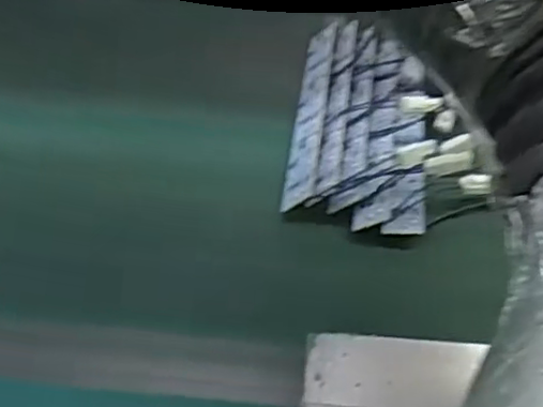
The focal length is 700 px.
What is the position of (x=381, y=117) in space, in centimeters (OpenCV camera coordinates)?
(7.7, -6.0, 48.0)

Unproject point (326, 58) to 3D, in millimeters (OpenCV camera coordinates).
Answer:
(42, -110, 527)

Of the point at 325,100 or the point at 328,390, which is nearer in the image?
the point at 328,390

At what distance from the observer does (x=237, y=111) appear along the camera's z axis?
576mm

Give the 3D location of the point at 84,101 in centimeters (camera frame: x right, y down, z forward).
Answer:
(-14.7, -8.0, 55.4)

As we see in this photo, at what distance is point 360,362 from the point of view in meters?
0.357

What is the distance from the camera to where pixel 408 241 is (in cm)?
42.4

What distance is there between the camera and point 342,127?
0.470 m

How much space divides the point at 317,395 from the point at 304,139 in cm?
18.8

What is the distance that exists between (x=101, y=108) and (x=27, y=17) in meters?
0.107

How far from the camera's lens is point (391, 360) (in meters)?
0.358

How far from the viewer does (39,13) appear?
0.587 m

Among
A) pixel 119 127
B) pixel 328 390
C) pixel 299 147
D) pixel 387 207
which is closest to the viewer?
pixel 328 390

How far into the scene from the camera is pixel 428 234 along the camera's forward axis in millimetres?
420

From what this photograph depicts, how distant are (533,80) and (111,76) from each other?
0.403 meters

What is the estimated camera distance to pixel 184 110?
1.878 feet

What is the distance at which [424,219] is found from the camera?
0.419 meters

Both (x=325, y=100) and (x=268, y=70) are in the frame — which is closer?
(x=325, y=100)

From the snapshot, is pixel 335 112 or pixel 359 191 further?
pixel 335 112

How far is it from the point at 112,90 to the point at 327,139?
0.654 feet

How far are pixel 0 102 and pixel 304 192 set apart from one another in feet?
0.851

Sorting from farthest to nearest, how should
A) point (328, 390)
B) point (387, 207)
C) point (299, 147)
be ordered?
point (299, 147), point (387, 207), point (328, 390)

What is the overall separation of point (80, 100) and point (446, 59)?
0.345 m
